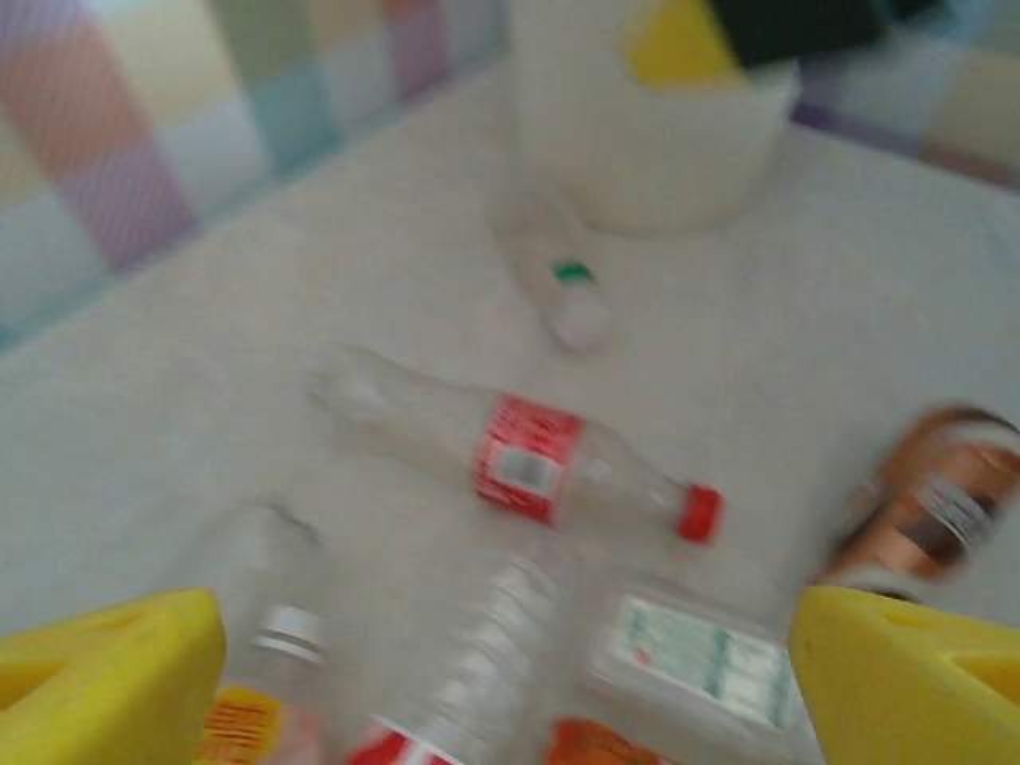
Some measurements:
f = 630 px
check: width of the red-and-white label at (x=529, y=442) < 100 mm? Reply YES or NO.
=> YES
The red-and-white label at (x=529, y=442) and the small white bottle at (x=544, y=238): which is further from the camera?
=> The small white bottle is further.
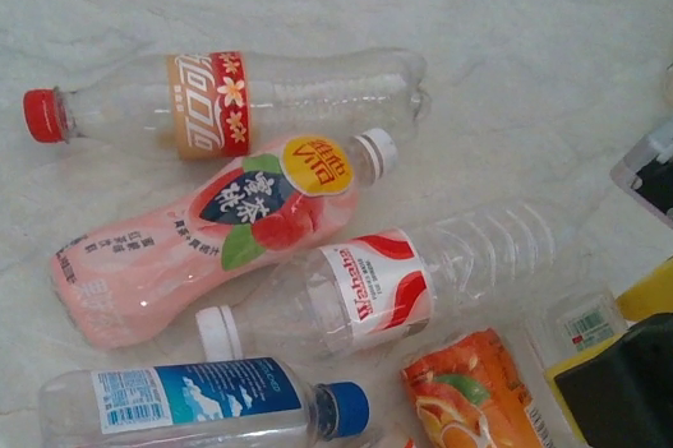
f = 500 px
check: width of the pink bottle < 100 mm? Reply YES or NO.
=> YES
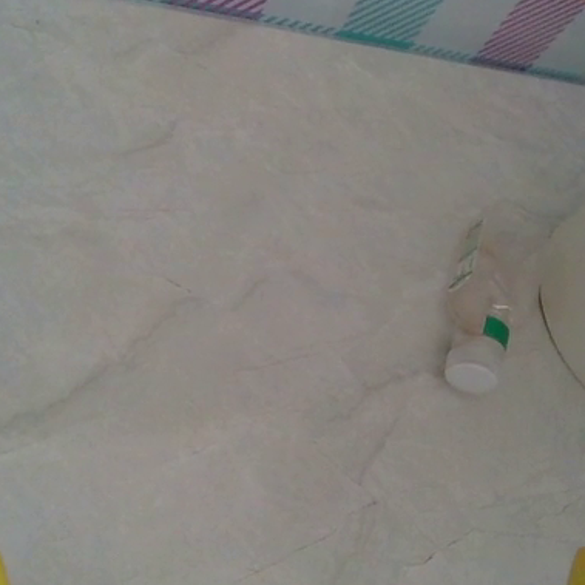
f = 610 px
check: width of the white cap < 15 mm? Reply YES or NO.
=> NO
